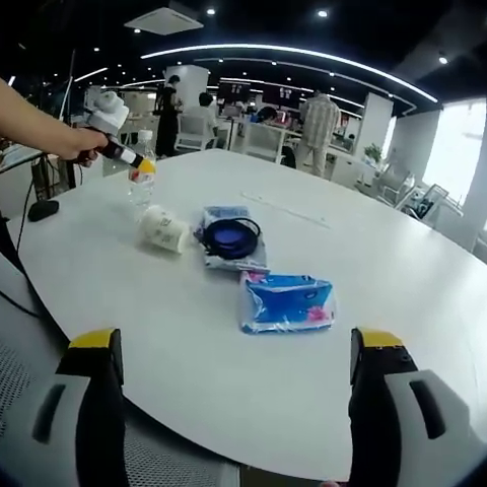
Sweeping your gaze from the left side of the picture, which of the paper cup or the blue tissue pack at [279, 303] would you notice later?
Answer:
the blue tissue pack
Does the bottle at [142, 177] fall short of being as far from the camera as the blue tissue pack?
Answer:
no
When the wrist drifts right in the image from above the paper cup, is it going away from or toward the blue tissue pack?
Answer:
toward
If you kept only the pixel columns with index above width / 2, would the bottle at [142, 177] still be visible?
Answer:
no
